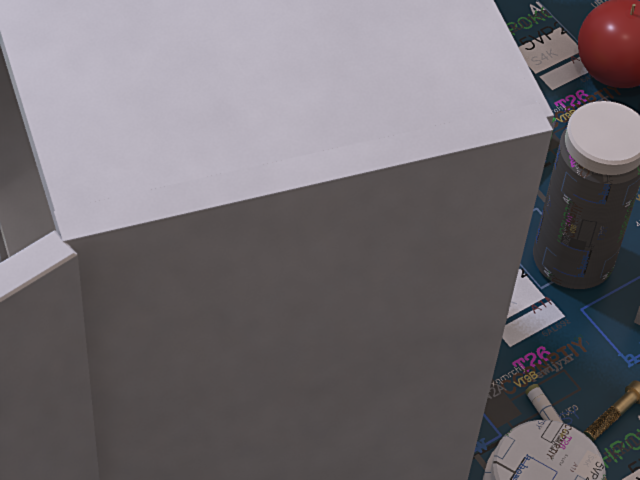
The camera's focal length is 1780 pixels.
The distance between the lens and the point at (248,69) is 70 cm.
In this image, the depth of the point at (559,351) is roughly 130 cm.
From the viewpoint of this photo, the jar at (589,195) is 123 cm away.
